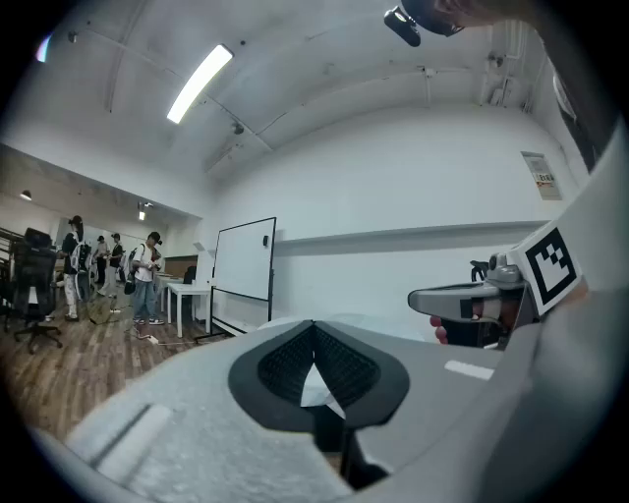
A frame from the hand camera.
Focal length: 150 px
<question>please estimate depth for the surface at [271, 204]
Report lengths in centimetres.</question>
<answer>Depth: 190.9 cm.</answer>
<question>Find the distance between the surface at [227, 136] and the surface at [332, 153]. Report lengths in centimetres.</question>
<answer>About 187.3 cm apart.</answer>
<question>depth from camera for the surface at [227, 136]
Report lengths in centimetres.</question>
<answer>Maybe 192.9 cm.</answer>
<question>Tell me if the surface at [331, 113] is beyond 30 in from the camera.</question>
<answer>yes</answer>
